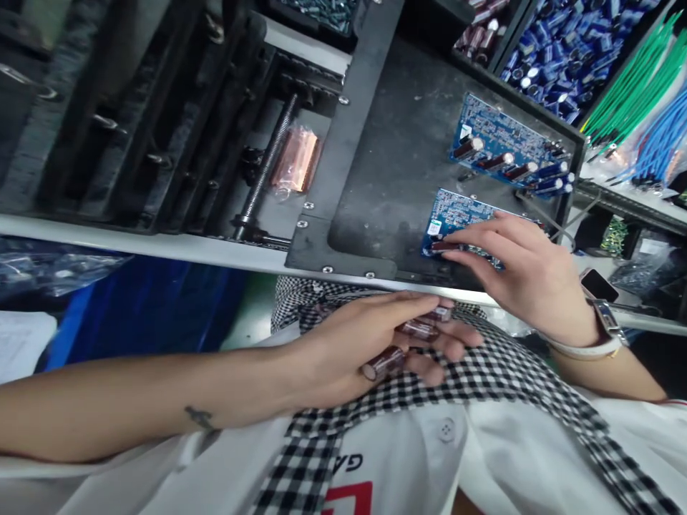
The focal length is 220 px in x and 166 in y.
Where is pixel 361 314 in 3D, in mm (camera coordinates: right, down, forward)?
(12, 47, 142)

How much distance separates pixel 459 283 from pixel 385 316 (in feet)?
0.389

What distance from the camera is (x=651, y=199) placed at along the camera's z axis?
0.314 meters

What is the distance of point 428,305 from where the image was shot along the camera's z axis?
0.161 m

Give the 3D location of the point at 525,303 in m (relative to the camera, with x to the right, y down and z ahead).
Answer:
(0.130, 0.045, 0.134)

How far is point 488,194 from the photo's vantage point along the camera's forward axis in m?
0.218

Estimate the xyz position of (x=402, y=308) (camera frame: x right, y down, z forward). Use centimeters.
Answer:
(4.1, 4.7, 15.0)

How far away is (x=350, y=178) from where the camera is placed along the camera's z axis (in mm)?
196

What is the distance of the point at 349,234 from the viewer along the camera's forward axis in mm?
198

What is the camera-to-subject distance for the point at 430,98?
19.7cm

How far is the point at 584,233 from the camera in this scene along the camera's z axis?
0.430 metres

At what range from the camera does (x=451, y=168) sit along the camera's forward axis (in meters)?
0.207

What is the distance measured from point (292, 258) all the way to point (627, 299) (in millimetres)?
937

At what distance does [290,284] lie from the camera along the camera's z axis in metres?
0.447
